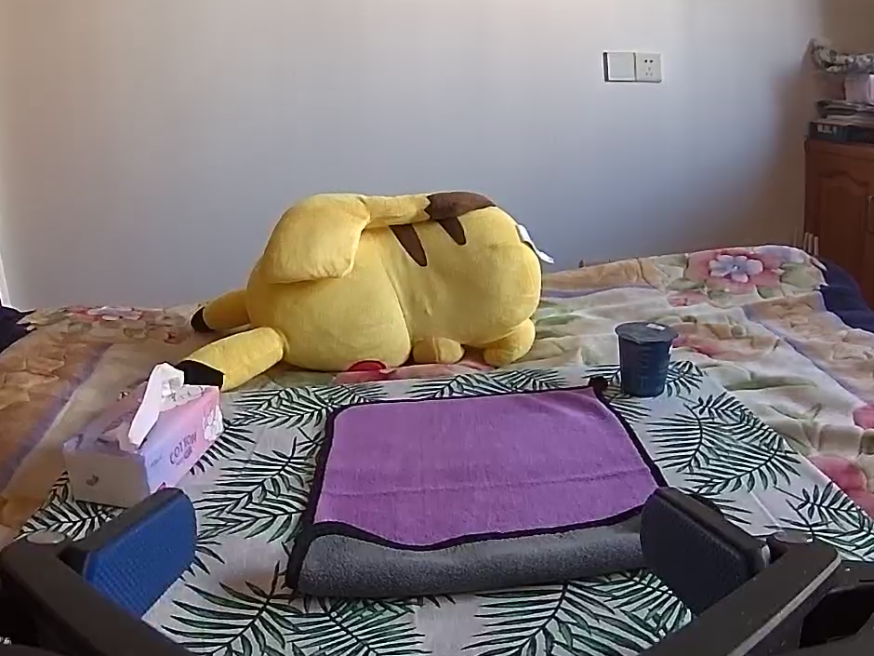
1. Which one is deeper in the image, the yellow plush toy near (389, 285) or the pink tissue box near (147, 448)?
The yellow plush toy
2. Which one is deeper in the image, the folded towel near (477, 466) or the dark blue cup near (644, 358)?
The dark blue cup
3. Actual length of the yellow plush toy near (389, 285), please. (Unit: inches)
Approximately 14.8 in
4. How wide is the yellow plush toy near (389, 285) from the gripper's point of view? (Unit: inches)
Approximately 8.3 in
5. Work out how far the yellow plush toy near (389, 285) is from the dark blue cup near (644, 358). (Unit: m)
Approximately 0.331 m
